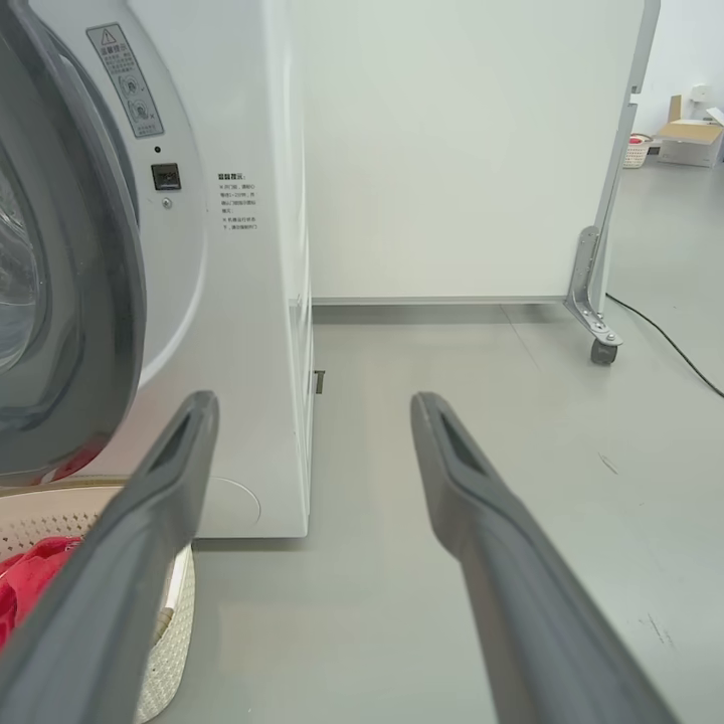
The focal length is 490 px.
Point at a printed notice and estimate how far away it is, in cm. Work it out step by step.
Pixel: (239, 202)
Edge pixels: (236, 173), (240, 231)
Apparent span = √((240 − 236)² + (231 − 173)²) = 58 px
Actual span ≈ 4.3 cm
Distance = focal length × actual span ÷ apparent span = 490 × 4.3 ÷ 58 = 36.3 cm
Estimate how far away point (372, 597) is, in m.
0.55
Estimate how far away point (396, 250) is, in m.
1.01
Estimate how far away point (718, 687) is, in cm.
44.9
